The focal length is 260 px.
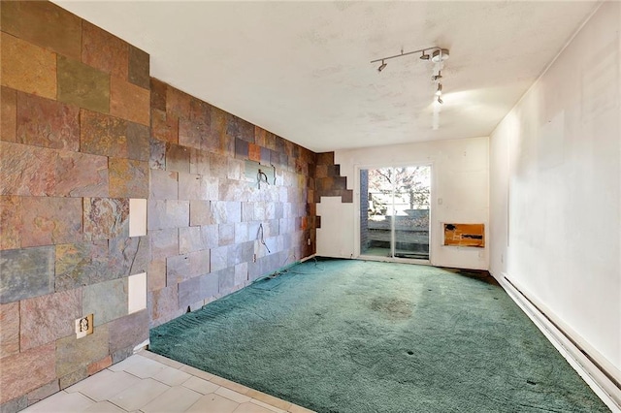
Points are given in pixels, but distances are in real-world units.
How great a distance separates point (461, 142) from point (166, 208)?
527 cm

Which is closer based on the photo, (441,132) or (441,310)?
(441,310)

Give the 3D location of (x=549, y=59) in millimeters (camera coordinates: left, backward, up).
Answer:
(-2114, -2287, 1300)

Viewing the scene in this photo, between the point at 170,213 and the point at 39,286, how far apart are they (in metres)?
1.33

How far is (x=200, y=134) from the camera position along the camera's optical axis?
3.26m

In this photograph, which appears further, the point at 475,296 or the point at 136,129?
the point at 475,296

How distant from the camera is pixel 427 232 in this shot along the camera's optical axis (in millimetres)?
5520

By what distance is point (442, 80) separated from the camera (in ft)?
9.02

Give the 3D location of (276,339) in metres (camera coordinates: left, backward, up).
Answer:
(0.32, -2.40, -1.24)

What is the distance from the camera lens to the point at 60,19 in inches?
69.7

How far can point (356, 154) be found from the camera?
6.01 meters

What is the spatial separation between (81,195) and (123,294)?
829 mm

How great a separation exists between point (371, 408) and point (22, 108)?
2.83 metres

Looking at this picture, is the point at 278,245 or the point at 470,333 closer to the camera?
the point at 470,333

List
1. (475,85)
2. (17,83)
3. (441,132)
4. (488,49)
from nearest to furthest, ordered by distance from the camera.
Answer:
(17,83)
(488,49)
(475,85)
(441,132)

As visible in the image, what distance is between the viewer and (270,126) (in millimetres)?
4344

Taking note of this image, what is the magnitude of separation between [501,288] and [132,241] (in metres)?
4.74

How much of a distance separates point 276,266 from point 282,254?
1.02 ft

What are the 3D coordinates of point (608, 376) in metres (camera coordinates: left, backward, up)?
(-1.79, -1.56, -1.02)

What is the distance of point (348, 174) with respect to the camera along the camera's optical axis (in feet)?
20.0

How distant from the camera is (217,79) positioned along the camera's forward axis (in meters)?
2.73

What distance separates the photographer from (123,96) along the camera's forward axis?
2.12m

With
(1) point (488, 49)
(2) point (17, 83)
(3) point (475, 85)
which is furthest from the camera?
(3) point (475, 85)
